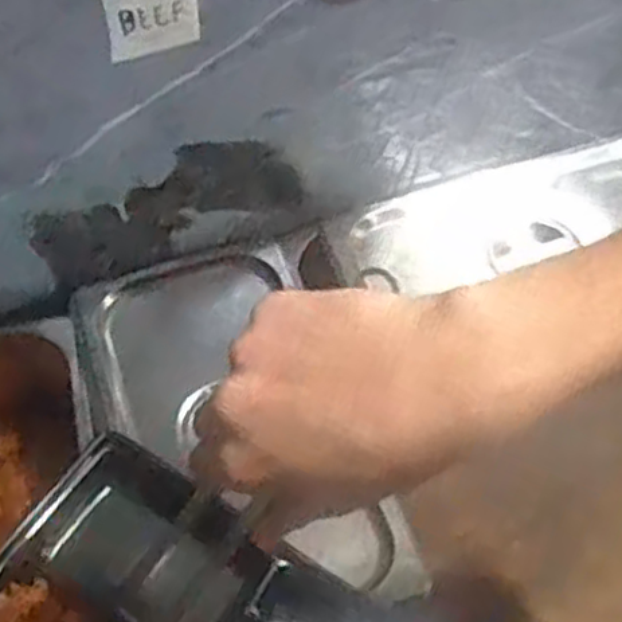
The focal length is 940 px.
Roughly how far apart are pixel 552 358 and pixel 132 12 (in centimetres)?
36.7

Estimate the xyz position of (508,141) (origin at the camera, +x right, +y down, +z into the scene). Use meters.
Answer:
(0.165, -0.143, 0.806)

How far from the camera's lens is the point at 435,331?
347 mm

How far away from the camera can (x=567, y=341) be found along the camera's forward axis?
0.35 m

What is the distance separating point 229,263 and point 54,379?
18.2 centimetres

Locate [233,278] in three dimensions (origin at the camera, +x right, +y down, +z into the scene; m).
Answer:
(-0.063, -0.026, 0.759)

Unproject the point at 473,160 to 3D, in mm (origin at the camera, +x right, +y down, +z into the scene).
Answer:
(136, -127, 806)

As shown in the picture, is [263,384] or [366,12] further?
[366,12]

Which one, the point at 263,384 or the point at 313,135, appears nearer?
the point at 263,384

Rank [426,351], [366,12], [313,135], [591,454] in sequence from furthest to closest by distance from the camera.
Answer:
1. [591,454]
2. [313,135]
3. [366,12]
4. [426,351]

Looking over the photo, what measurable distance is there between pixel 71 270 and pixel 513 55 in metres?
0.38

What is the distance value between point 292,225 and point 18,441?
0.30 metres

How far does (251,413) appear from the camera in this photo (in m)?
0.35

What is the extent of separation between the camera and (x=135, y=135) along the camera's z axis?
0.66m

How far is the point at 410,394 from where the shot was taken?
343mm

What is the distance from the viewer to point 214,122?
67.3cm

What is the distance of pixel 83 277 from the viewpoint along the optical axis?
732 mm

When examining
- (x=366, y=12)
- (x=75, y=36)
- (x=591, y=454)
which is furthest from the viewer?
(x=591, y=454)

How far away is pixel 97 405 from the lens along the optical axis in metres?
0.71

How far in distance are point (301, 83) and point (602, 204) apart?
0.30 meters

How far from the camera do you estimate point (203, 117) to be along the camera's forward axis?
0.67 metres

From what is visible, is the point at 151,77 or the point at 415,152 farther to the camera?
the point at 415,152

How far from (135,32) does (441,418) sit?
0.36 m
